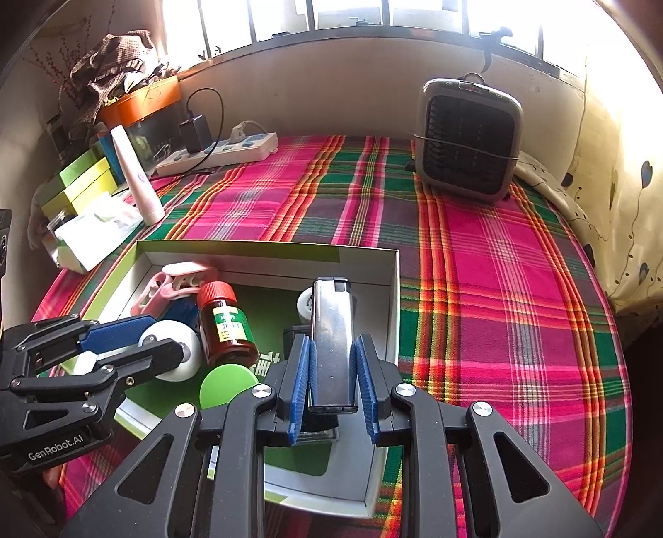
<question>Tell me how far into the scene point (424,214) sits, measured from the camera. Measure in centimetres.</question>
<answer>23.5 cm, roughly.</answer>
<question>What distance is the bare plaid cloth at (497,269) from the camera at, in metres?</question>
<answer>About 0.183 m.</answer>
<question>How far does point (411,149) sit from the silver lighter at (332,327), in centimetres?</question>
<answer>roughly 35.1 cm</answer>
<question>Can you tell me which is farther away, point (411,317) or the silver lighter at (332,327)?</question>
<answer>Point (411,317) is the more distant one.</answer>
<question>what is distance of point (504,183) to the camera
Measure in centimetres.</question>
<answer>It's about 21.3 cm away.</answer>
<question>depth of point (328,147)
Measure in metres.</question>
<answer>Looks like 0.376 m.</answer>
